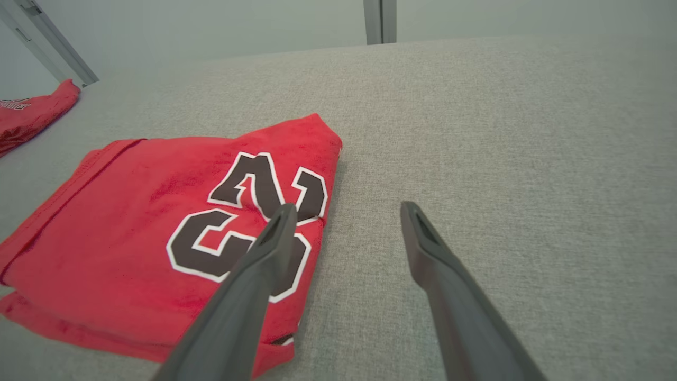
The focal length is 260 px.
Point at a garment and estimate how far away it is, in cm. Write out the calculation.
Position in the image: (133, 211)
Opposite edges: (140, 357), (182, 137)
Apparent size = √((182 − 140)² + (357 − 137)²) = 224 px
Physical size ≈ 15.4 cm
Depth = focal length × physical size ÷ apparent size = 260 × 15.4 ÷ 224 = 17.9 cm
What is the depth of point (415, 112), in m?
0.238
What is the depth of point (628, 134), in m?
0.189
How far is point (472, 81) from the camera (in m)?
0.260
